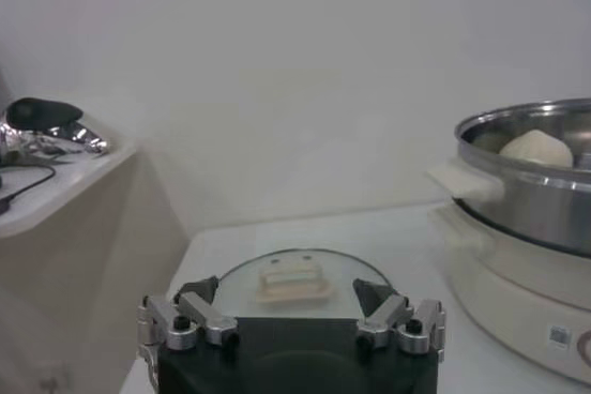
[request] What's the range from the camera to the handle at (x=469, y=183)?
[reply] 33.6 centimetres
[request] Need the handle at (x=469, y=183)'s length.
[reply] 7.1 centimetres
